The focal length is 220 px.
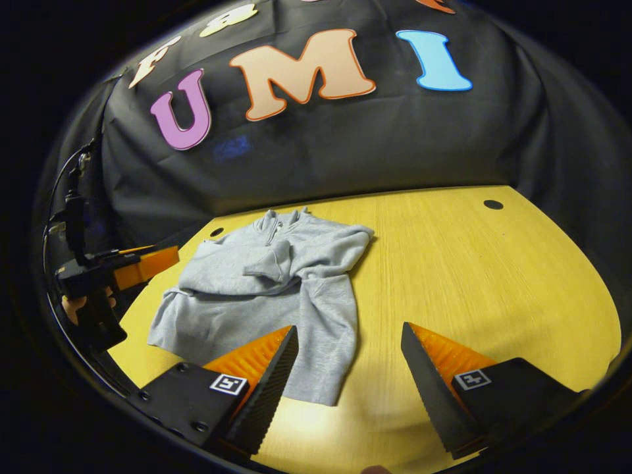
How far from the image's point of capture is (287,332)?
0.132 meters

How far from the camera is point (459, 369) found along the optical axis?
64mm

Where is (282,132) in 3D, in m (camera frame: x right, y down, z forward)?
(-0.105, -0.335, 0.534)

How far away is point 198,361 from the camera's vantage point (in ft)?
0.772

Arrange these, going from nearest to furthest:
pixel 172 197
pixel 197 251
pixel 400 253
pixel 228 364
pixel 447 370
pixel 447 370 → pixel 228 364 → pixel 400 253 → pixel 197 251 → pixel 172 197

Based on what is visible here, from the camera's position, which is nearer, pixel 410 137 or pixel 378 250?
pixel 378 250

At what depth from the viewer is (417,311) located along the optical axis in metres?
0.245

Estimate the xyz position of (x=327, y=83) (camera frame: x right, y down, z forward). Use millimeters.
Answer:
(8, -458, 417)

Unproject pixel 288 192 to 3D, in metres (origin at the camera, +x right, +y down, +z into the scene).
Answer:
(-0.091, -0.163, 0.671)

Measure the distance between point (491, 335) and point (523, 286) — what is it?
11.8cm

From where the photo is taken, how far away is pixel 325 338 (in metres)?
0.243

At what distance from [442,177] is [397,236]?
1.020ft

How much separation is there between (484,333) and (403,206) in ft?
1.344

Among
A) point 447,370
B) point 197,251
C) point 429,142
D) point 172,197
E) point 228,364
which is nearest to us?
point 447,370

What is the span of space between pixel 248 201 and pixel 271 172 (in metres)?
0.164

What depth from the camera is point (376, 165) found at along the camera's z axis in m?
0.552

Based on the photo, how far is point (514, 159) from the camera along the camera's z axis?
39.4cm

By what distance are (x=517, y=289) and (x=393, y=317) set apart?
20.4 centimetres

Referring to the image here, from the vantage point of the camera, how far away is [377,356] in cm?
20.8

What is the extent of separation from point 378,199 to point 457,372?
569 millimetres

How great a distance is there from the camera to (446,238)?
13.97 inches

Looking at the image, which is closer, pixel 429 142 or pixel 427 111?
pixel 427 111
